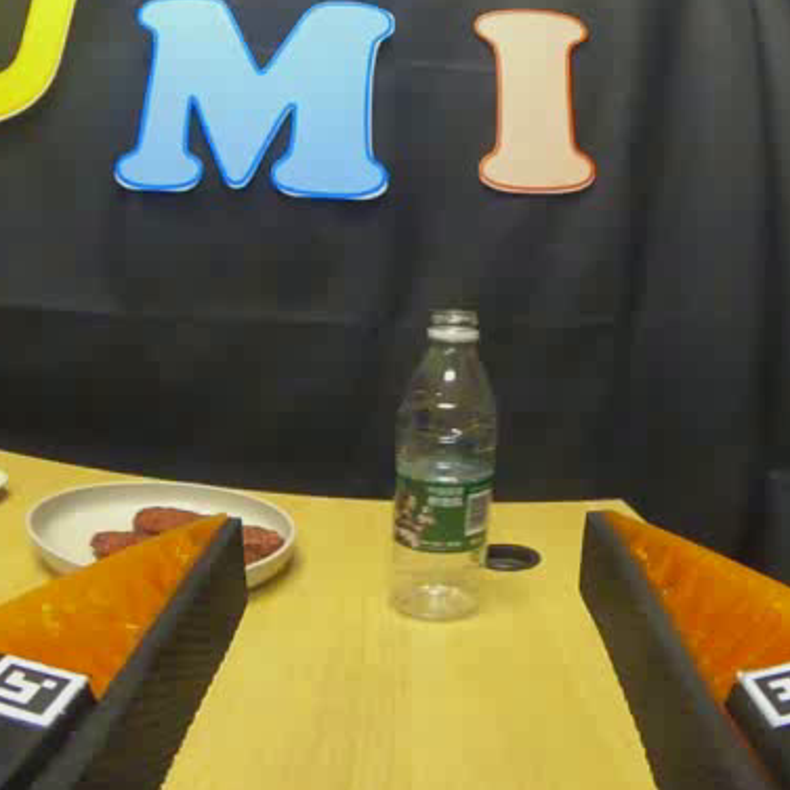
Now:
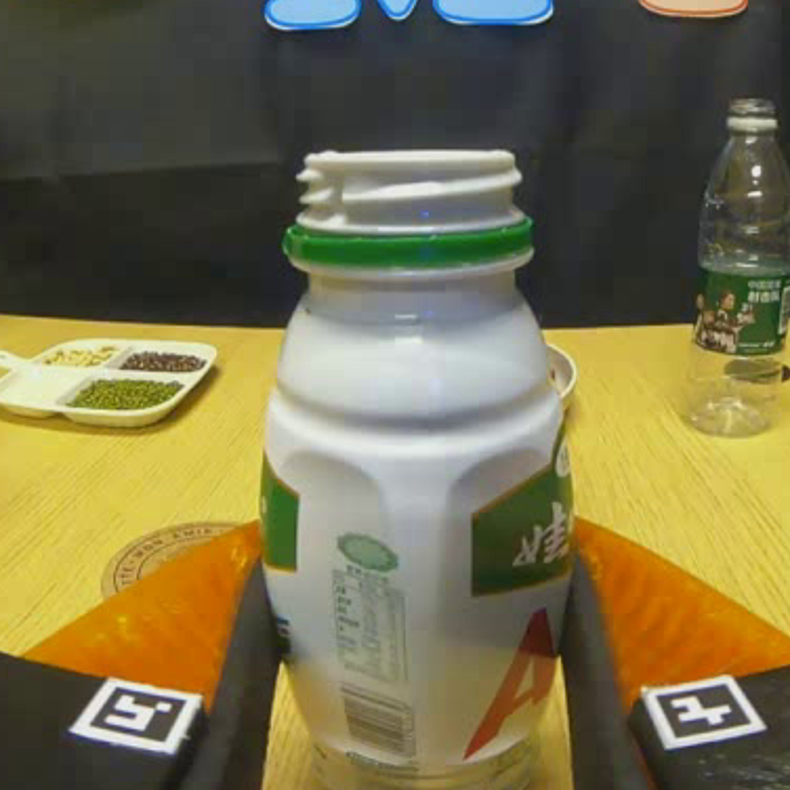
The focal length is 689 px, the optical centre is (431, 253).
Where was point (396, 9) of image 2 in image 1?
[234, 177]
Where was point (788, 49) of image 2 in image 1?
[636, 221]
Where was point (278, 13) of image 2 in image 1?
[126, 172]
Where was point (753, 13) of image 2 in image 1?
[599, 186]
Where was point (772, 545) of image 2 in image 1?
[385, 752]
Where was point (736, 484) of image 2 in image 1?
[392, 686]
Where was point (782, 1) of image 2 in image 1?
[634, 170]
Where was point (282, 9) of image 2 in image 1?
[131, 168]
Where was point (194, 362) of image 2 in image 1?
out of view
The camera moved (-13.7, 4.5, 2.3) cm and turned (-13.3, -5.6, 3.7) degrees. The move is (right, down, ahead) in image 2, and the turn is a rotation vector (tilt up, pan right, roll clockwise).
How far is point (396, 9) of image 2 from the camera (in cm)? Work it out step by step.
Match in image 1: (234, 177)
Lens distortion: too large to triangulate
Depth: about 79.5 cm
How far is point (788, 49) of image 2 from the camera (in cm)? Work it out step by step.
Match in image 1: (636, 221)
Lens distortion: too large to triangulate
Depth: about 80.4 cm
